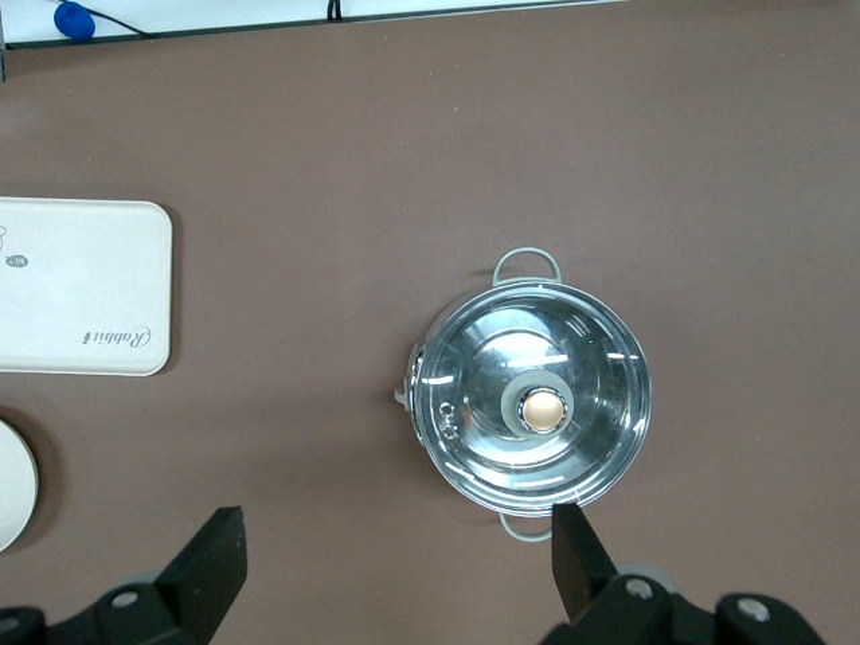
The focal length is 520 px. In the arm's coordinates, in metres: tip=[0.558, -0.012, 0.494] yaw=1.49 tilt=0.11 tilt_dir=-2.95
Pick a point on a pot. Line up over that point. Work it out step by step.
Pot: pixel (527, 390)
Spot straight below the gripper: (431, 375)
Error right in the picture: about 0.092 m
Error up in the picture: about -0.008 m
Picture right, in the arm's axes = (cos(yaw), sin(yaw)) = (cos(1.49), sin(1.49)) = (0.081, 0.997)
Picture up, in the arm's axes = (-sin(yaw), cos(yaw)) = (-0.997, 0.081)
Move = error right * picture right + error up * picture up = 0.092 * (0.081, 0.997) + (-0.008) * (-0.997, 0.081) = (0.015, 0.091) m
Target = tip + move = (0.558, -0.012) + (0.015, 0.091) = (0.573, 0.079) m
Distance to move = sqrt(0.015^2 + 0.091^2) = 0.092 m
Lined up already (within 0.02 m)? 0.092 >= 0.02, so no
